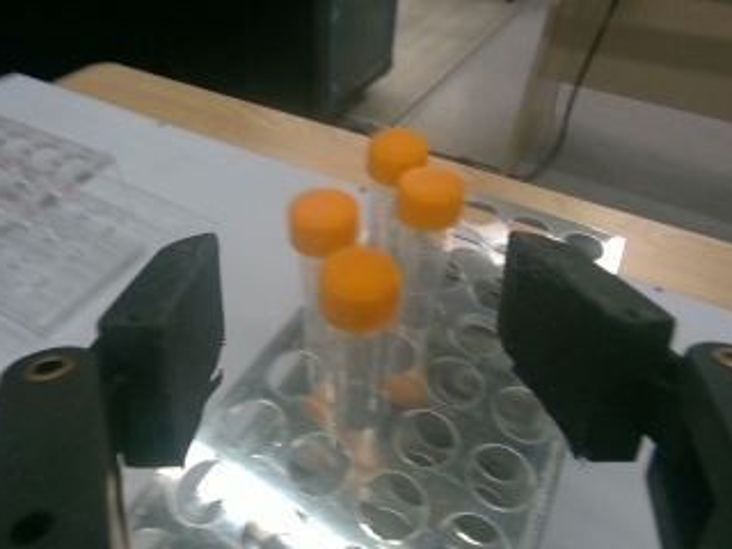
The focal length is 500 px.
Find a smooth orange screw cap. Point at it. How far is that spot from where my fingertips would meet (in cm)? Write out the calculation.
Where the fingertips would meet: pixel (365, 303), depth ≈ 11.2 cm
Smooth orange screw cap: pixel (357, 268), depth ≈ 12.5 cm
Ahead = object depth − fingertip depth = 12.5 − 11.2 = 1.3 cm
Right of the fingertips ≈ -0.1 cm
Down from the fingertips ≈ -0.8 cm
Distance = √(ahead² + right² + down²) = √(1.3² + (-0.1)² + (-0.8)²) = 1.5 cm
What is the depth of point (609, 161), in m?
1.67
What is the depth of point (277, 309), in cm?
28.7
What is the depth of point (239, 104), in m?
0.51
